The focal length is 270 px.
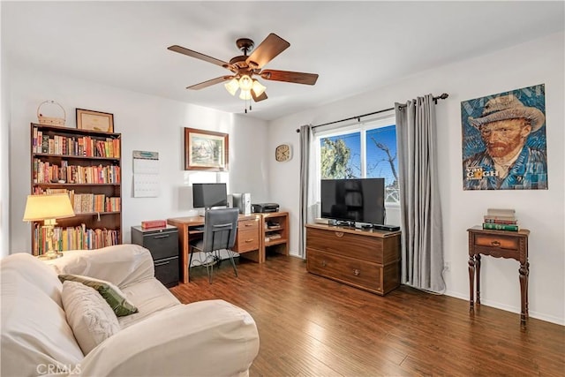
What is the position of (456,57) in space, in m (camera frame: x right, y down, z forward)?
(1.75, -1.31, 2.70)

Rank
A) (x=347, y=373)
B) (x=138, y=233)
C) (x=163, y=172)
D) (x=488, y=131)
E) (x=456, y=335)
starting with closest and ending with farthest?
(x=347, y=373) → (x=456, y=335) → (x=488, y=131) → (x=138, y=233) → (x=163, y=172)

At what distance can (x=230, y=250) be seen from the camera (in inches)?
159

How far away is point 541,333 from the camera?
215 centimetres

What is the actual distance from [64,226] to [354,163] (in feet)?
12.0

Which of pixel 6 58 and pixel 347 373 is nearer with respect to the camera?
pixel 347 373

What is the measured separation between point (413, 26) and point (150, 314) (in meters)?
2.82

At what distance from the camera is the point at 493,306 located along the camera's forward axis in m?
2.62

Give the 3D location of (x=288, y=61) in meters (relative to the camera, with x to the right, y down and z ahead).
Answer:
(0.06, -1.27, 2.69)

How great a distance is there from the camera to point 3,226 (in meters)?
2.23

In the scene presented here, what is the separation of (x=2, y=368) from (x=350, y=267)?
2.97 metres

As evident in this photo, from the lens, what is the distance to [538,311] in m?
2.38

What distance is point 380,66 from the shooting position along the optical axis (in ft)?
9.39

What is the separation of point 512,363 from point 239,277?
108 inches

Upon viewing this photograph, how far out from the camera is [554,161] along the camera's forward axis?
2.30 metres

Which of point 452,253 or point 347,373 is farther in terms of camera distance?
point 452,253

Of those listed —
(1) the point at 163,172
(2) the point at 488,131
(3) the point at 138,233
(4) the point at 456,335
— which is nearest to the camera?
(4) the point at 456,335

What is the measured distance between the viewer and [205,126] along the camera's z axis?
4.24m

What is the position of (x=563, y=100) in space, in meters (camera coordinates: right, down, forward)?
(2.37, -0.74, 2.27)

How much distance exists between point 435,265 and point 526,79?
1.95 m

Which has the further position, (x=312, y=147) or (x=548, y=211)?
(x=312, y=147)

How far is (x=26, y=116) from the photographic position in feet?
9.21

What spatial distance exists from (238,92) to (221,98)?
17.9 inches
